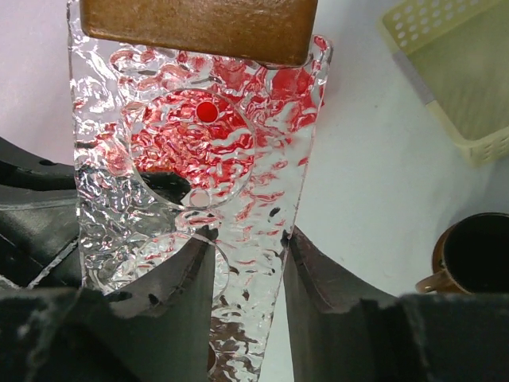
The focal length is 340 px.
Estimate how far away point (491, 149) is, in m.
0.336
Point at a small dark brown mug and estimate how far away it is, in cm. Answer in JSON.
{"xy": [494, 256], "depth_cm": 28.5}
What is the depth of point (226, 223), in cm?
11.9
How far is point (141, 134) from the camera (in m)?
0.109
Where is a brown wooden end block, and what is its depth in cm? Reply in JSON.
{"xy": [253, 29], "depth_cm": 8.7}
